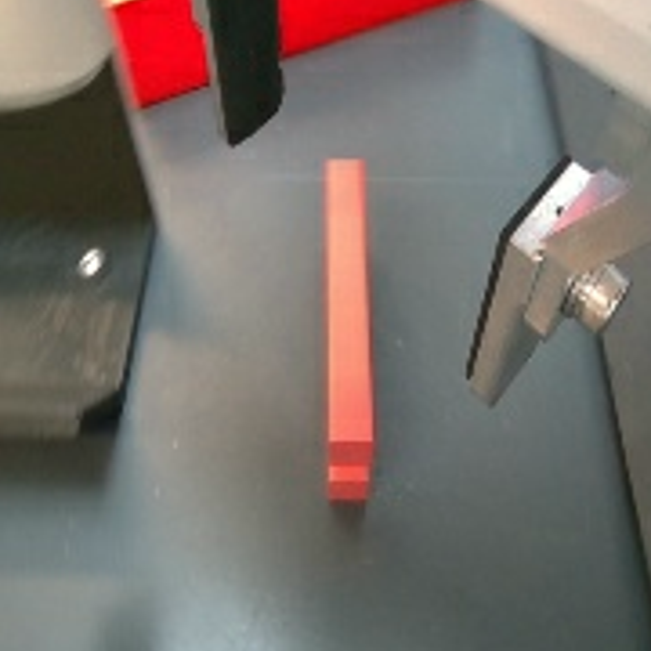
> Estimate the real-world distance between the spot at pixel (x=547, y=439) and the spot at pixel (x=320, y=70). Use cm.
Around 20.3 centimetres.
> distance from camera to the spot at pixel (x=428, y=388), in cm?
Around 24.1 centimetres.
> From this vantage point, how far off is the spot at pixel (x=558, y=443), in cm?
Around 23.0 centimetres.
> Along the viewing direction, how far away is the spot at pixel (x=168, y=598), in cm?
Around 20.5 centimetres.
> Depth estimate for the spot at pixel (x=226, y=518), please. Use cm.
Around 21.7 centimetres.
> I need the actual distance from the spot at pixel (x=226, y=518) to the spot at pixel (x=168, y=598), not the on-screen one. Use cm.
Around 2.9 centimetres.
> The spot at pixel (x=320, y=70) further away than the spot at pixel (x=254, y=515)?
Yep.
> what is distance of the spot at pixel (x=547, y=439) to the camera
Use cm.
Around 23.0 centimetres.
